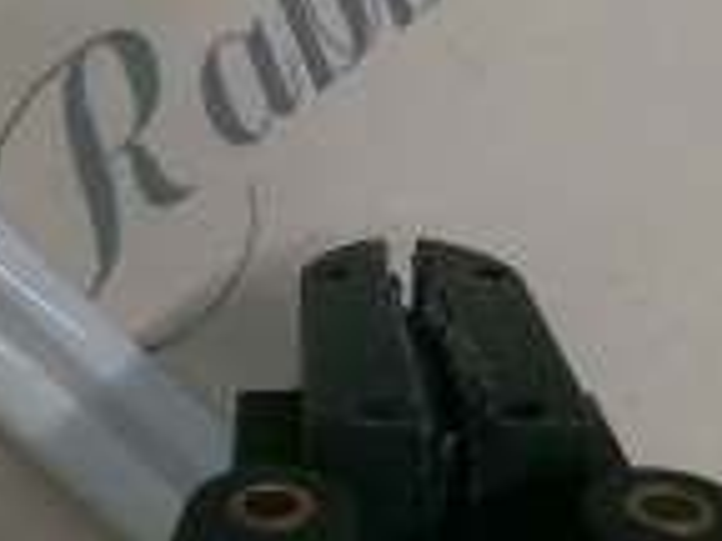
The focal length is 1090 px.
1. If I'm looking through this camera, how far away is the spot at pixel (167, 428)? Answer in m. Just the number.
0.112
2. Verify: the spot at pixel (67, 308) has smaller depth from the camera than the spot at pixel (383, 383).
no
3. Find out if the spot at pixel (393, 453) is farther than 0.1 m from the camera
no
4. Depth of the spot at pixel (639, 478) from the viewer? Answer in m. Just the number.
0.076
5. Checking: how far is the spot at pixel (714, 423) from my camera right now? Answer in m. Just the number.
0.127
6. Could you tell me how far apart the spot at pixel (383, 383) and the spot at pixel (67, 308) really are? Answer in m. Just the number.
0.047
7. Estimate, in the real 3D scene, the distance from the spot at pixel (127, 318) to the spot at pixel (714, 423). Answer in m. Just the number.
0.068
